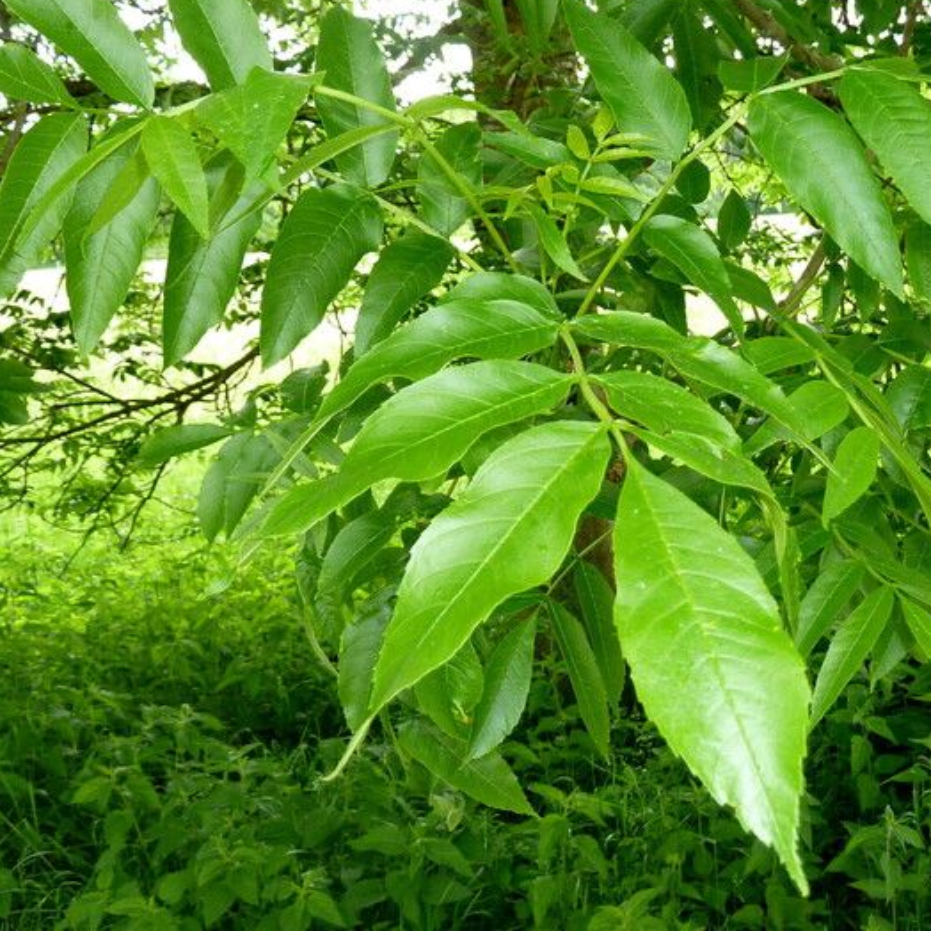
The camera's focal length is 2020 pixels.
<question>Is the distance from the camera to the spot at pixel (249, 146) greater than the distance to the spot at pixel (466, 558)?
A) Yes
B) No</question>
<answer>A)</answer>
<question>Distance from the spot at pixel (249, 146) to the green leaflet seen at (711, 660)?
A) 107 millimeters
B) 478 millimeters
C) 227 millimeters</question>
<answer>C)</answer>
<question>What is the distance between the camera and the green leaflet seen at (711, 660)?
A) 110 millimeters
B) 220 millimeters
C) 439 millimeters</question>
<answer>C)</answer>
